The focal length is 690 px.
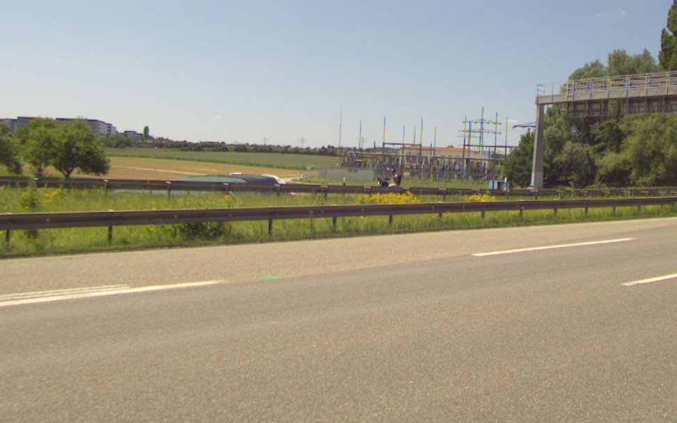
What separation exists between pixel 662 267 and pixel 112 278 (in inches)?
353

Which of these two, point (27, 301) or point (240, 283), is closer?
point (27, 301)

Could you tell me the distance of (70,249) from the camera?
1385 centimetres

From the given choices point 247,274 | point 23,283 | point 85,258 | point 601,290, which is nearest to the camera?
point 601,290

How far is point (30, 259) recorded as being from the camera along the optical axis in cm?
1281

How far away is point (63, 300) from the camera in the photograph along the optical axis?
338 inches

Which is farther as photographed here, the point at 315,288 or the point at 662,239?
the point at 662,239

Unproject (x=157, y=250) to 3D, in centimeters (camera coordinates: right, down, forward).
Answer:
(-369, 76, 1430)

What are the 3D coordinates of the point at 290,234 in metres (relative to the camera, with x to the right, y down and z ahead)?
(-1.20, 0.53, 17.43)

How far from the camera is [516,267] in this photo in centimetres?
1165

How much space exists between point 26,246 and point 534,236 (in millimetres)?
12055

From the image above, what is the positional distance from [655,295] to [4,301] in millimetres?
8121

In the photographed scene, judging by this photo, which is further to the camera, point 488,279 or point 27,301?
point 488,279

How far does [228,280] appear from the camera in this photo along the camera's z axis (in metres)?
10.3

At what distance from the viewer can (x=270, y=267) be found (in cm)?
1171

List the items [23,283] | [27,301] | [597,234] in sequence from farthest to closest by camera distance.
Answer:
[597,234] → [23,283] → [27,301]

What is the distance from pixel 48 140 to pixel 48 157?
7.14ft

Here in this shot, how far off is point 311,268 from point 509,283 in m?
3.36

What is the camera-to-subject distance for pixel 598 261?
12.6m

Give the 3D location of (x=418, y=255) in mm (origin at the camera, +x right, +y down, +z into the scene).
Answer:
(1573, 820, 13463)

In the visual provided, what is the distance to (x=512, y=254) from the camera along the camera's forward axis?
1367cm

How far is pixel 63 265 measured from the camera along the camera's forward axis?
1197 centimetres

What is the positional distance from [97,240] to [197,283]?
6092mm
